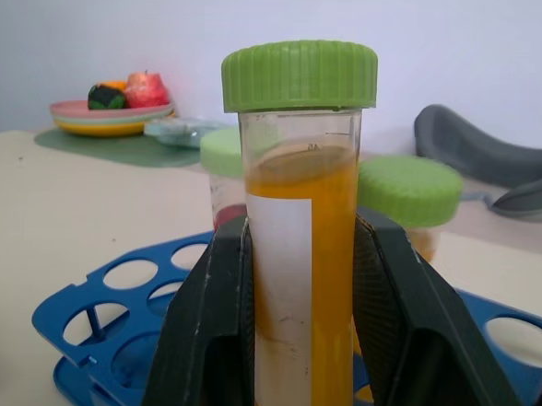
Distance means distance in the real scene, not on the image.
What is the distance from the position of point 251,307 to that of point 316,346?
0.019 m

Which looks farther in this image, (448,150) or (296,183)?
(448,150)

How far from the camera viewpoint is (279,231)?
2.95 inches

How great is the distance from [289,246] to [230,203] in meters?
0.082

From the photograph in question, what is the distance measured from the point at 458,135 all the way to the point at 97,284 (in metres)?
0.403

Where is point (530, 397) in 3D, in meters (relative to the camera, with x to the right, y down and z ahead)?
(0.086, 0.064, 0.122)

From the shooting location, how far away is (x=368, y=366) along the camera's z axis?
7.6cm

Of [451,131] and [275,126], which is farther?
[451,131]

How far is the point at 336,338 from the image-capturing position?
0.082m

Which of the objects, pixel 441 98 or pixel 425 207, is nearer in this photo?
pixel 425 207

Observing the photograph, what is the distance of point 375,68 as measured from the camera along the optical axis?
0.077 metres

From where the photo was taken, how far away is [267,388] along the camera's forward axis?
0.087m

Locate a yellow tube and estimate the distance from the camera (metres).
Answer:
(302, 285), 0.076 metres

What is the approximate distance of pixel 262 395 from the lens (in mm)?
88

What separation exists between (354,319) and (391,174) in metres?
0.054

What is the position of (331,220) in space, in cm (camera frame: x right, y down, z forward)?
(1.2, 0.4, 7.4)

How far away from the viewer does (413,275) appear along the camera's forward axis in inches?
2.53

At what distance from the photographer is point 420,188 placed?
112 mm
